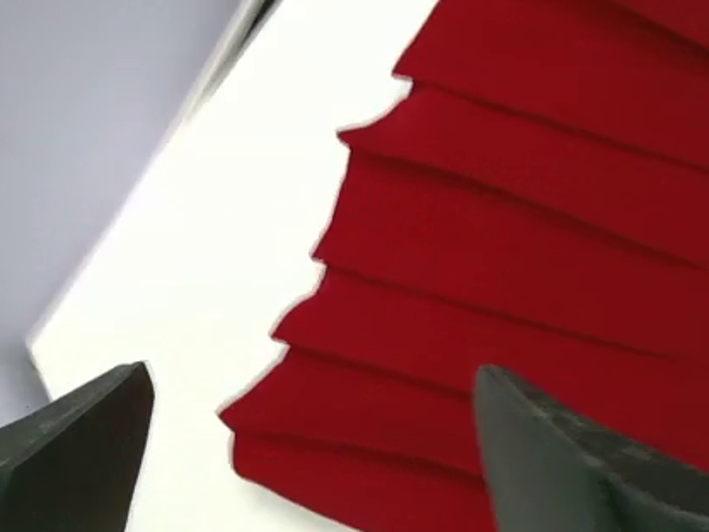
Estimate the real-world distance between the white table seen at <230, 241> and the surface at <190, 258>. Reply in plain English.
In the real scene, the white table seen at <230, 241> and the surface at <190, 258> are separated by 1.8 inches, point to point.

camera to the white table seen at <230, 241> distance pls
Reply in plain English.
The z-distance from the camera to the white table seen at <230, 241> is 21.0 inches.

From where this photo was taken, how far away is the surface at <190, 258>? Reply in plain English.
In camera coordinates, the surface at <190, 258> has a depth of 21.7 inches.

